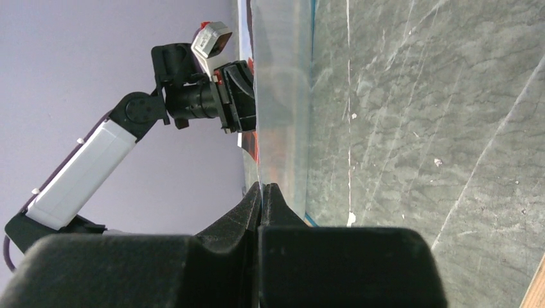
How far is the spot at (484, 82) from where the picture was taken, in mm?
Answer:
Roughly 184 millimeters from the viewpoint.
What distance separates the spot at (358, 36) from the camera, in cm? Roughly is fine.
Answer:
It's 29 centimeters away.
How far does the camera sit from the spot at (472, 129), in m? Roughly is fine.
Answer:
0.20 meters.
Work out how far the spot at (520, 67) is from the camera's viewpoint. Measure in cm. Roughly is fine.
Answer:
That's 16 centimeters.
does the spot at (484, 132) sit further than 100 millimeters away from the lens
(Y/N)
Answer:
Y
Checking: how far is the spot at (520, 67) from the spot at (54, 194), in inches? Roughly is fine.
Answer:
Just about 21 inches.
